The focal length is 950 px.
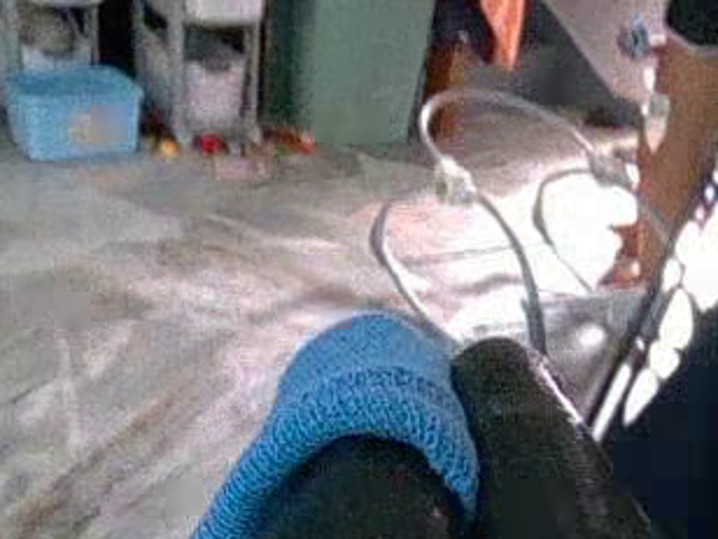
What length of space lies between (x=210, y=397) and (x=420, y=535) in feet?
4.727

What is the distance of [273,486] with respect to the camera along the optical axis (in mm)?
70

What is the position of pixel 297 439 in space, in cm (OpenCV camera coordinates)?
(-0.5, 1.3, 7.0)

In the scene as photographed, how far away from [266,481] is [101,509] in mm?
1224

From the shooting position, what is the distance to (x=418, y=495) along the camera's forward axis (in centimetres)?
6.4

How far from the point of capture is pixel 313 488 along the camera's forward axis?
65 mm

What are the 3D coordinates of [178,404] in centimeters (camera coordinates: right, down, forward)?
(-27.8, 20.9, 144.0)

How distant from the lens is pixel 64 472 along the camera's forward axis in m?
1.266

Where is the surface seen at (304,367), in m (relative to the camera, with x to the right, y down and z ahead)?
(-0.005, 0.009, 0.085)

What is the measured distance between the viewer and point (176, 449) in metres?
1.346

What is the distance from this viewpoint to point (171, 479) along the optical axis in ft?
4.208

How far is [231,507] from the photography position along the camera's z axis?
74 millimetres

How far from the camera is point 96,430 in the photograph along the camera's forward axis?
136.0cm

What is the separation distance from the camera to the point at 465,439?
70 millimetres
